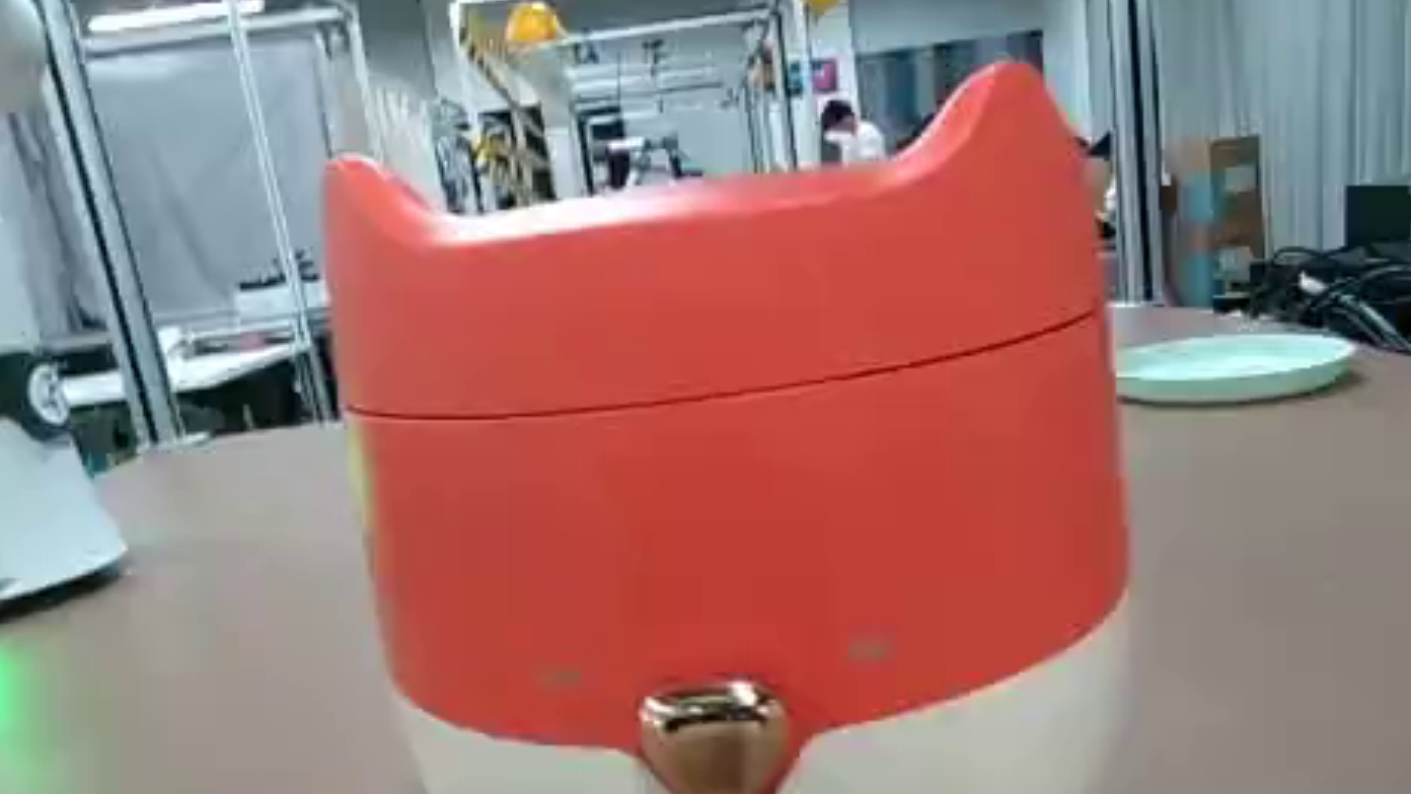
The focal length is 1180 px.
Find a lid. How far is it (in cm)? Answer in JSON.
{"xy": [700, 290], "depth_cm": 19.3}
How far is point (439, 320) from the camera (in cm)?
20.4
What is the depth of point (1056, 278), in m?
0.216
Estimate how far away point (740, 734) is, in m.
0.210
